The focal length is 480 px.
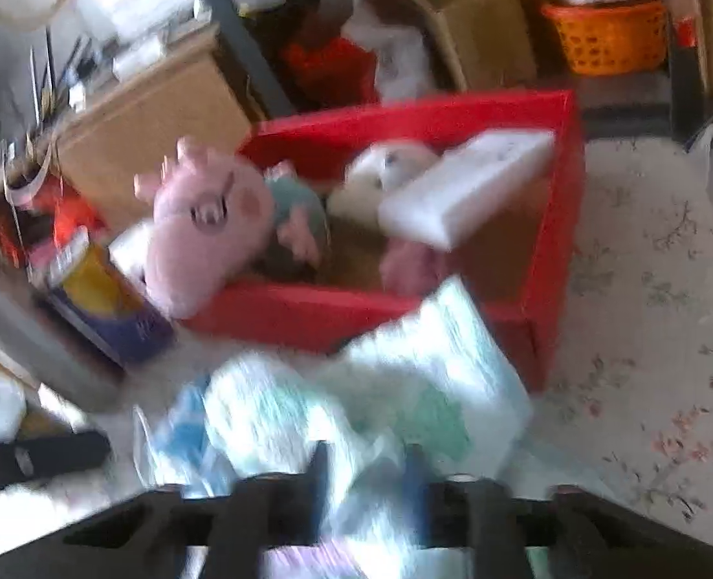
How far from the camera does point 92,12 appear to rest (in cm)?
87.9

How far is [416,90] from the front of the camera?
27.02 inches

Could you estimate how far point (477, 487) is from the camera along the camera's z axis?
88mm

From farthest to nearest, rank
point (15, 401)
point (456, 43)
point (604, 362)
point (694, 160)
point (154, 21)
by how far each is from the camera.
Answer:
point (154, 21) > point (456, 43) > point (694, 160) > point (15, 401) > point (604, 362)

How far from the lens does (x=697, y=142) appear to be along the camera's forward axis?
45.6cm

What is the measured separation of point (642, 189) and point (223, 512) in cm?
32.5

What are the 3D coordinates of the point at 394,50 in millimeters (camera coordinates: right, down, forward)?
(54, -352, 644)

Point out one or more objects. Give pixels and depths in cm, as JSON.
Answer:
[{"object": "counter", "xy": [672, 346], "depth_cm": 21.3}]

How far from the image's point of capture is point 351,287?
1.071 ft

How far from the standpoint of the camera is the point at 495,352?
178 mm

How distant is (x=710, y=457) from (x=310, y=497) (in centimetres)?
19.6

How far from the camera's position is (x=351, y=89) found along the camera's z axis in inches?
27.68

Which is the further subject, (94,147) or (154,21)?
(154,21)

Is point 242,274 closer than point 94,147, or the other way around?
point 242,274

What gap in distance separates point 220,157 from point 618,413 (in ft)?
0.855

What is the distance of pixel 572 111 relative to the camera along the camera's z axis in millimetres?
268

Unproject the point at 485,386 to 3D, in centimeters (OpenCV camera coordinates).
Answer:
(5.0, 3.7, 18.0)

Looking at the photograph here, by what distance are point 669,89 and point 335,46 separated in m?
0.452
